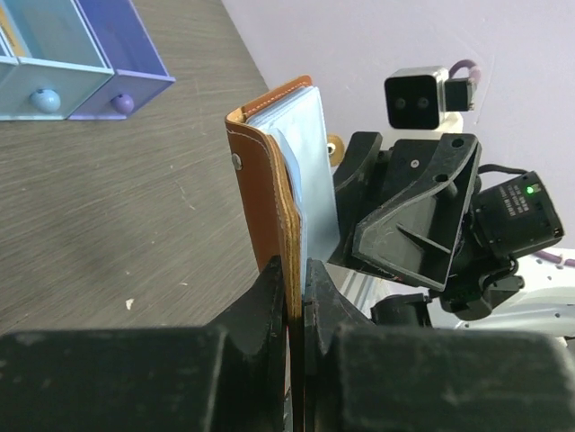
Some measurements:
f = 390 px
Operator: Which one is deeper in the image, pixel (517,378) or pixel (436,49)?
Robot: Pixel (436,49) is deeper.
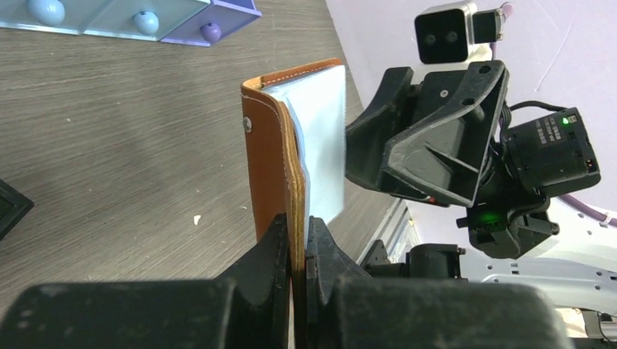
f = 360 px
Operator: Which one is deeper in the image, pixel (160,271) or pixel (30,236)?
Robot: Pixel (160,271) is deeper.
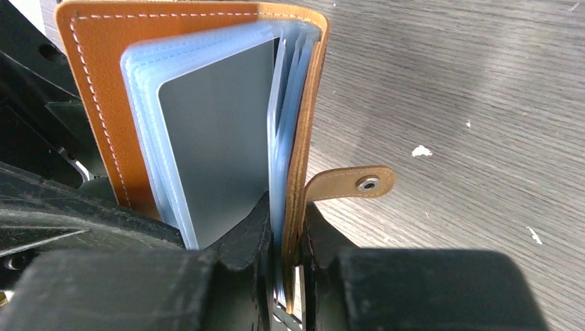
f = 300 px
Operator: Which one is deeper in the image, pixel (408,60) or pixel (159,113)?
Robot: Pixel (408,60) is deeper.
